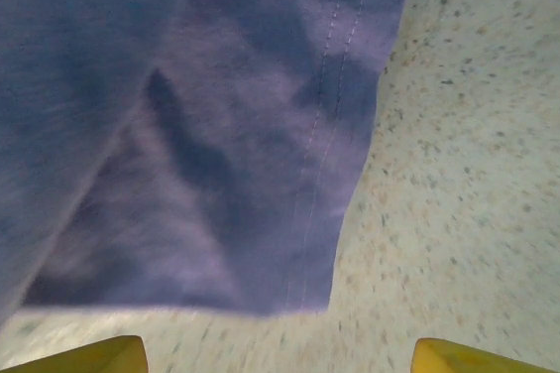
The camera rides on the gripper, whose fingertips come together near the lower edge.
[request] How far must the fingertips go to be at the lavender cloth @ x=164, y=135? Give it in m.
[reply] Roughly 0.067 m.
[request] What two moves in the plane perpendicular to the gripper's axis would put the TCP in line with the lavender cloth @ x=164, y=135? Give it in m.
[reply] 0.032 m left, then 0.044 m up.
